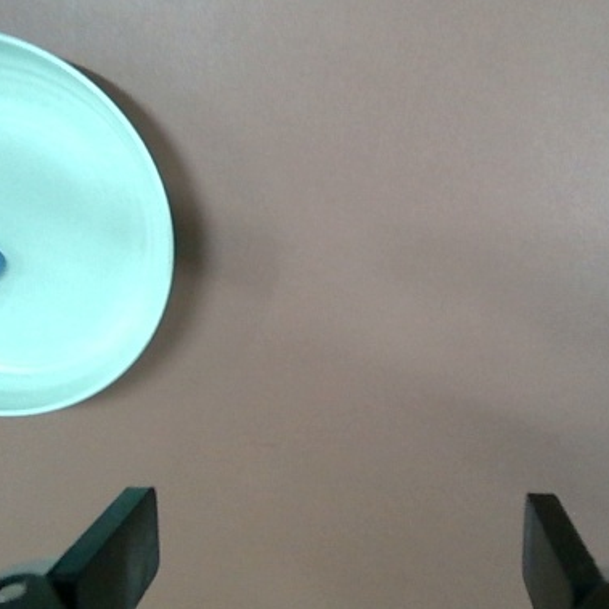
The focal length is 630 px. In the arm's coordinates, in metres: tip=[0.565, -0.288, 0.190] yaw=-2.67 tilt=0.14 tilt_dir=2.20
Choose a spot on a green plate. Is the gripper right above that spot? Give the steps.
Green plate: at (71, 137)
Where the gripper would land: (354, 320)
Offset right in the image ≈ -0.144 m
Offset up in the image ≈ 0.105 m
Image right, in the arm's axes = (cos(yaw), sin(yaw)) = (cos(-2.67), sin(-2.67)) = (-0.891, -0.454)
Image up, in the arm's axes = (-sin(yaw), cos(yaw)) = (0.454, -0.891)
Move = offset right · image right + offset up · image up = -0.144 · (-0.891, -0.454) + 0.105 · (0.454, -0.891) = (0.176, -0.028) m
Goal = tip + move = (0.565, -0.288) + (0.176, -0.028) = (0.741, -0.316) m
Length of the move = √(0.176² + (-0.028)²) = 0.178 m
Lined up (within 0.02 m)? 0.178 ≥ 0.02, so no
